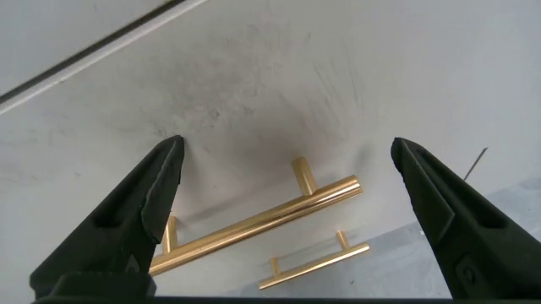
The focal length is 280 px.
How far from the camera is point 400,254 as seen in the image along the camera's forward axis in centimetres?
53.7

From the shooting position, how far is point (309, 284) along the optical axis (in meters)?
0.57

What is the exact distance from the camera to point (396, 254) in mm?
540

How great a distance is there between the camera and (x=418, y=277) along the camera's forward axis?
510 mm

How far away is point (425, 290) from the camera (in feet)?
1.63

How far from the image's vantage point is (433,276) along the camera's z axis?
502 mm

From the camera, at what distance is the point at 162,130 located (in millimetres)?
146
